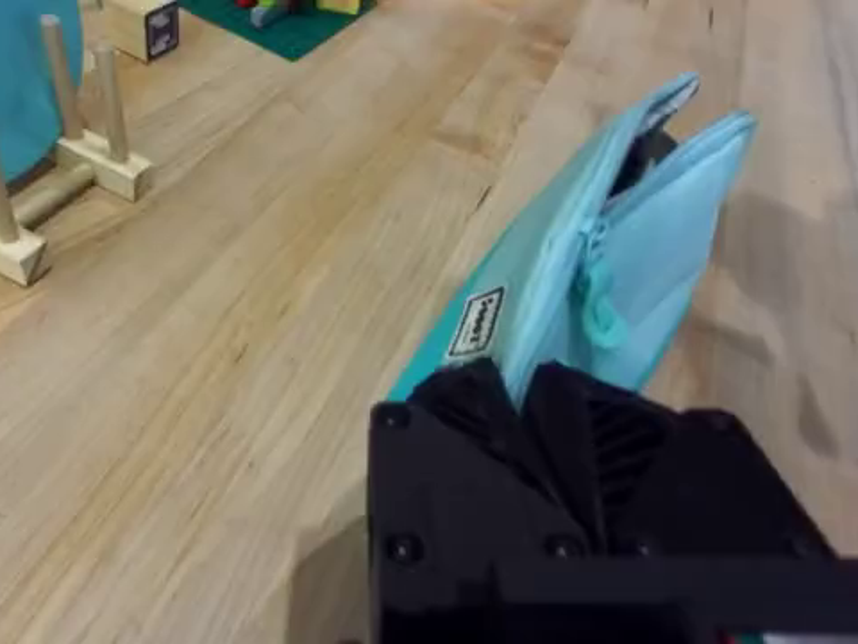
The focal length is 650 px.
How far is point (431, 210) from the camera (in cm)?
34.7
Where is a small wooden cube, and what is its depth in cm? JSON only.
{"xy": [138, 42], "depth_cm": 37.2}
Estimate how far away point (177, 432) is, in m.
0.24
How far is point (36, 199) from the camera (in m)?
0.28
